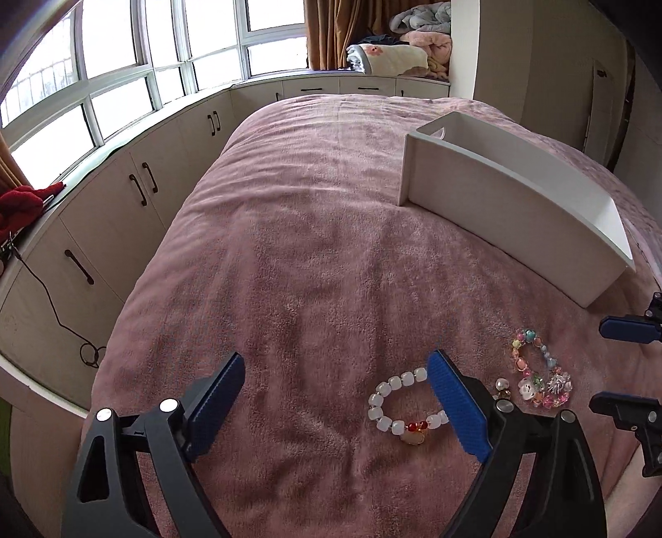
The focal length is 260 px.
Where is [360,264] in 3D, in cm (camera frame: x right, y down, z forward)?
(2.4, -1.9, 23.1)

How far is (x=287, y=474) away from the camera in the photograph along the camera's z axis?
13.2 centimetres

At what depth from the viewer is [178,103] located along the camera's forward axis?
1068 mm

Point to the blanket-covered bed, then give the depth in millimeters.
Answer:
(310, 248), 245 millimeters

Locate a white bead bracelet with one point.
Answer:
[382, 389]

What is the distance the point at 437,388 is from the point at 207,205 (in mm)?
335

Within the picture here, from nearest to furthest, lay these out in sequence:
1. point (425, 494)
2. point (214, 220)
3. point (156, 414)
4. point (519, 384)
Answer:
point (156, 414), point (425, 494), point (519, 384), point (214, 220)

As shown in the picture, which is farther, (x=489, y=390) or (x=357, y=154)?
(x=357, y=154)

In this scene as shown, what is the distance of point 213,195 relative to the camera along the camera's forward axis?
12.58 inches

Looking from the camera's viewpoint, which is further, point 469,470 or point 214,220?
point 214,220

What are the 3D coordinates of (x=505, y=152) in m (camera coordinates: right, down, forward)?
(0.259, -0.199, 0.278)

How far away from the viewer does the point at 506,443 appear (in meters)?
0.050

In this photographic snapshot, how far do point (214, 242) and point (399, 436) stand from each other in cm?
25.5

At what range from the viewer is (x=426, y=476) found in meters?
0.128

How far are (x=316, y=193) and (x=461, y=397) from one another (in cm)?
27.4

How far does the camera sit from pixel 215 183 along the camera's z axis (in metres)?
0.344

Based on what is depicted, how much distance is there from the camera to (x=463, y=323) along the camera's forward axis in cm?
19.5

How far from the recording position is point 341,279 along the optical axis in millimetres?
223

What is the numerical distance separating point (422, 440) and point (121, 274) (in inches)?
33.02
